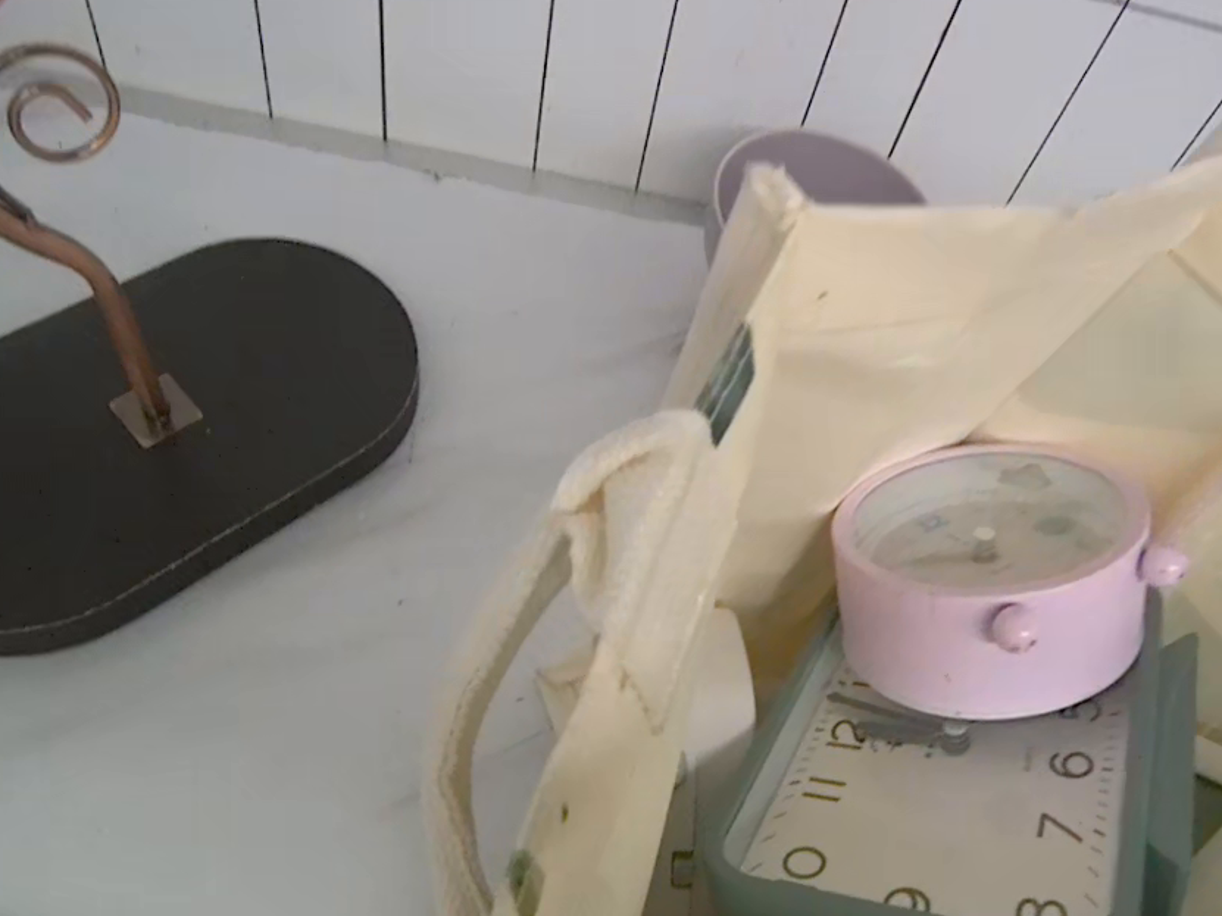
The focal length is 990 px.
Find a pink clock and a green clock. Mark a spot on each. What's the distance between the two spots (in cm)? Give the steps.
Pink clock: pixel (991, 555), depth ≈ 25.0 cm
Green clock: pixel (943, 868), depth ≈ 22.0 cm
Difference in the image plane ≈ 6.9 cm
Depth difference = 25.0 − 22.0 = 3.0 cm
Total distance = √(difference in the image plane² + depth difference²) = √(6.9² + 3.0²) = 7.5 cm
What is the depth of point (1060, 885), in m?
0.212
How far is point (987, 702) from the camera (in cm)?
24.2
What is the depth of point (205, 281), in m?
0.416
